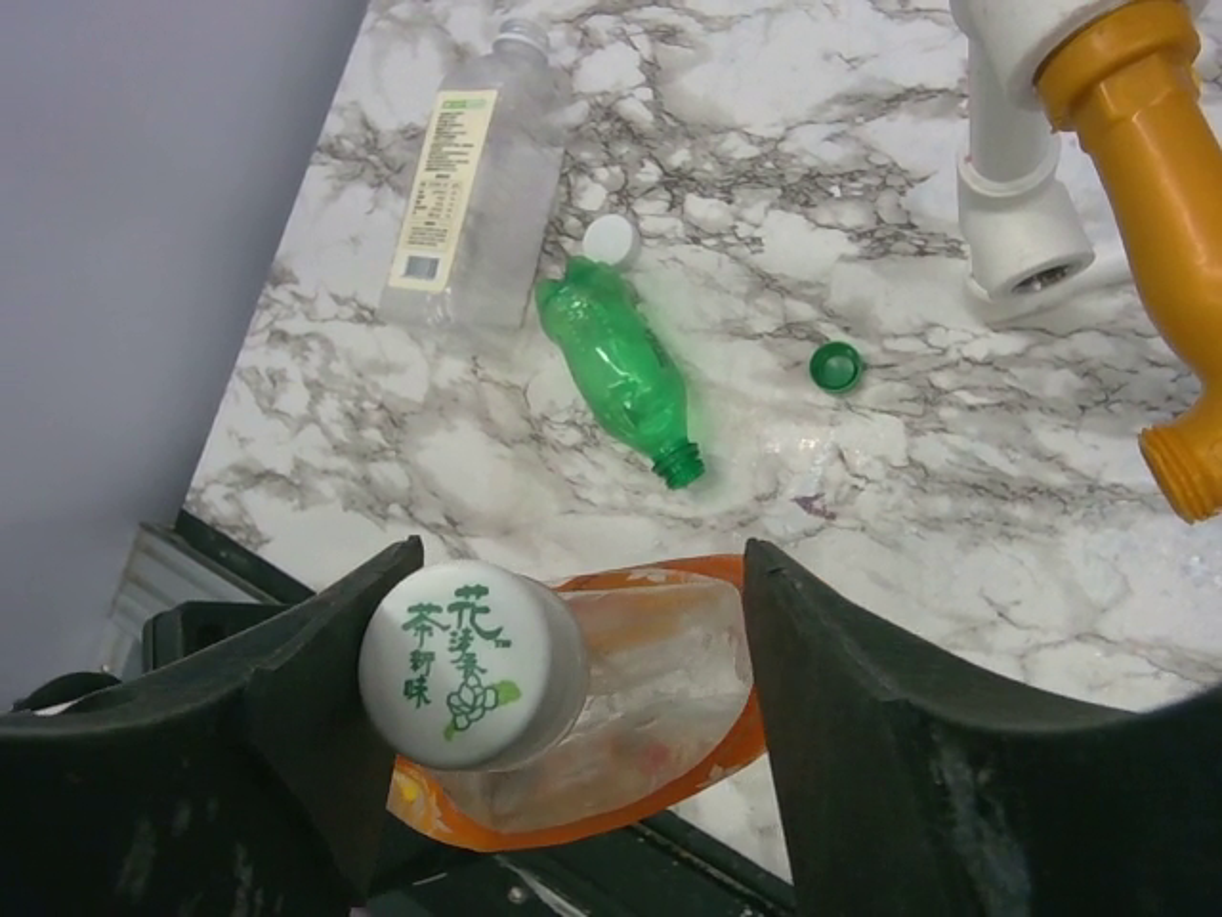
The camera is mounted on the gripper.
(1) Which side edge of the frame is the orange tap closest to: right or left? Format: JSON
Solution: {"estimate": "right"}
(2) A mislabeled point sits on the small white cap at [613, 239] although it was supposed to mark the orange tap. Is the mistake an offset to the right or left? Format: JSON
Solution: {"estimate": "left"}
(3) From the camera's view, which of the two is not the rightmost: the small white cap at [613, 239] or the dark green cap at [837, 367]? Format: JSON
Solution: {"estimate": "the small white cap"}
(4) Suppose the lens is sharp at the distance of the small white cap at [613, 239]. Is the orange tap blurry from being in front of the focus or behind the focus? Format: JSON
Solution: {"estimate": "in front of the focus"}
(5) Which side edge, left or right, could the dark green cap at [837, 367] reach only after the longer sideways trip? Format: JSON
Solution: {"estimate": "left"}
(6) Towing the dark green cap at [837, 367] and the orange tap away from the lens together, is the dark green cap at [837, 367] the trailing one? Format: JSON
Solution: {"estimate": "no"}
